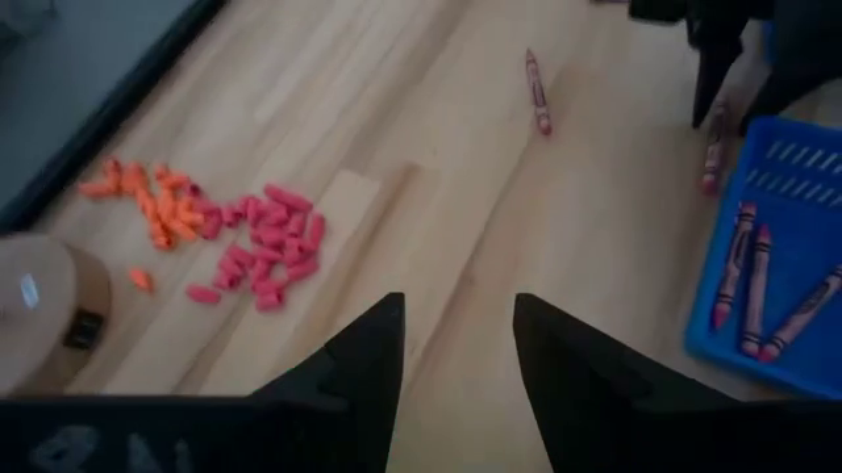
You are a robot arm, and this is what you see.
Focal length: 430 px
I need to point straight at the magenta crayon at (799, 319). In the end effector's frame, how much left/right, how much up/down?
In the gripper's frame, pointing the fingers straight at the magenta crayon at (799, 319) calls for a shift of 21.2 centimeters to the right and 7.4 centimeters down.
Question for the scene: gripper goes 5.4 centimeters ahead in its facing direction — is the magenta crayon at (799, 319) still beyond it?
Yes
